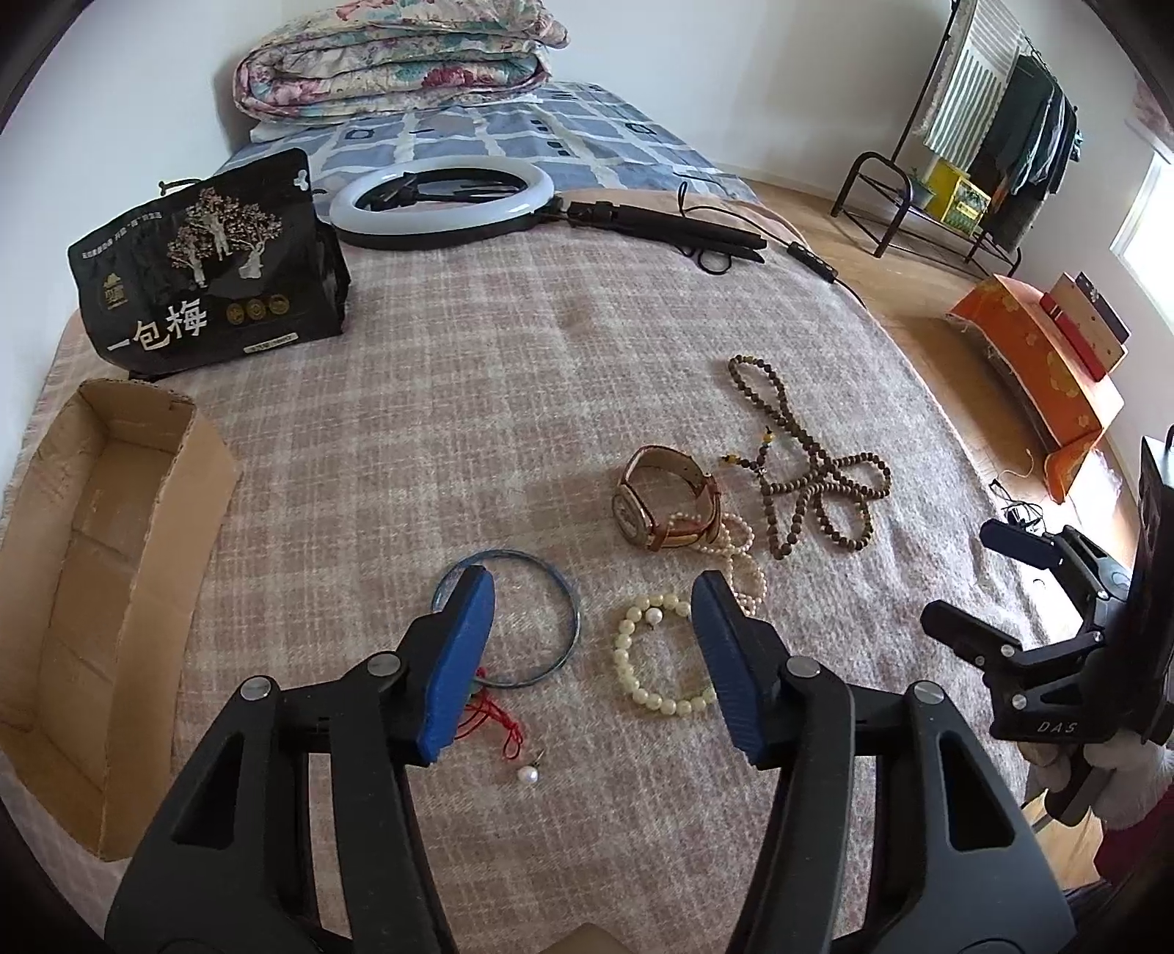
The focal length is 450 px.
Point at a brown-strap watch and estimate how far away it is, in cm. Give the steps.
Location: (637, 521)
Opposite edges: (612, 500), (719, 495)
Apparent size = √((719 − 612)² + (500 − 495)²) = 107 px
Physical size ≈ 5.8 cm
Depth = focal length × physical size ÷ apparent size = 450 × 5.8 ÷ 107 = 24.4 cm
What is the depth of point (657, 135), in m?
0.77
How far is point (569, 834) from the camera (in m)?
0.15
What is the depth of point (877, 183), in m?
1.34
